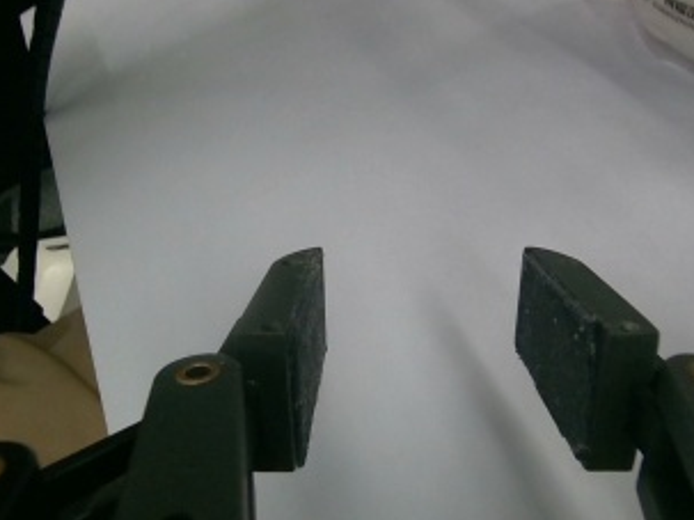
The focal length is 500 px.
Q1. Compute the depth of point (214, 337) in camera coordinates. (Unit: mm) Digits only.
A1. 183

Q2. the camera and point (344, 246) more than 100 mm apart?
A2. yes

Q3. Given point (647, 443) and point (514, 319), return the one farther from the camera.
A3. point (514, 319)

Q4. What is the true 3D distance from point (514, 319) to point (49, 372)? (Unit: mm) Digits only.
A4. 195

Q5. Please compare point (49, 372) and point (85, 17) and say which is nearer to the camera.
A5. point (49, 372)

